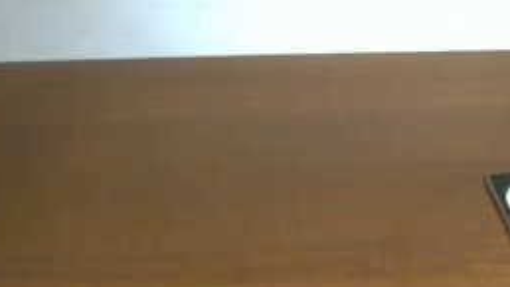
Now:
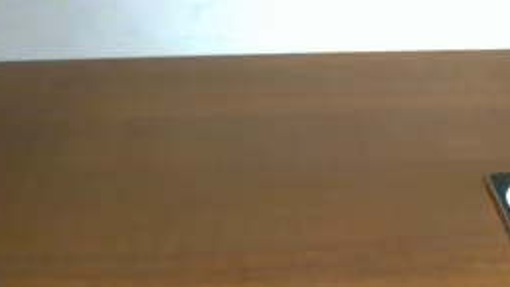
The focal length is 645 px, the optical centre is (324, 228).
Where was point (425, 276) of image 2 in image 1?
[426, 277]
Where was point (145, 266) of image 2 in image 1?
[145, 267]
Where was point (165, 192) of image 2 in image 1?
[165, 193]
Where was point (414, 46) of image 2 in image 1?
[414, 47]
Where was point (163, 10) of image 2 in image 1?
[163, 11]
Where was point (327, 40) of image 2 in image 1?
[327, 41]
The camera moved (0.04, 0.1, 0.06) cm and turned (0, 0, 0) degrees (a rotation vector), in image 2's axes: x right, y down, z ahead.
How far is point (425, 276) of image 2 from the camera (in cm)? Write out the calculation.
Match in image 1: (426, 277)
Lens distortion: small
Without the rotation = (426, 277) rotated by (0, 0, 0) degrees = (426, 277)
Shift in x = 426 - 425 = 1 px, too small to triangulate
Depth by eye ≈ 59.7 cm
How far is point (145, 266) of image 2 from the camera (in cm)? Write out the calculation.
Match in image 1: (145, 267)
Lens distortion: small
Without the rotation = (145, 267) rotated by (0, 0, 0) degrees = (145, 267)
Shift in y = 267 - 266 = 1 px, too small to triangulate
Depth by eye ≈ 59.9 cm
